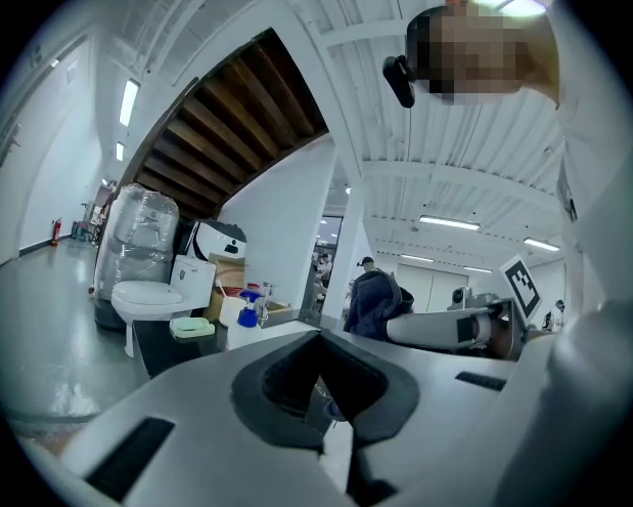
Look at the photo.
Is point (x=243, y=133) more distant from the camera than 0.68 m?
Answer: yes
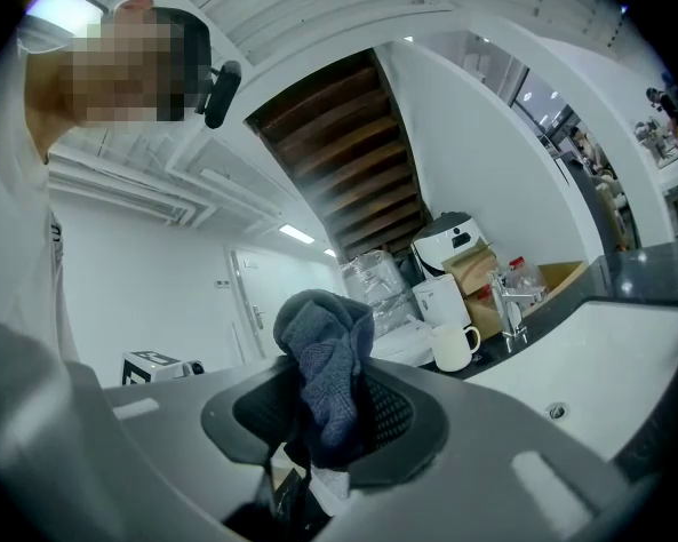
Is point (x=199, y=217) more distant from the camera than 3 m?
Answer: no
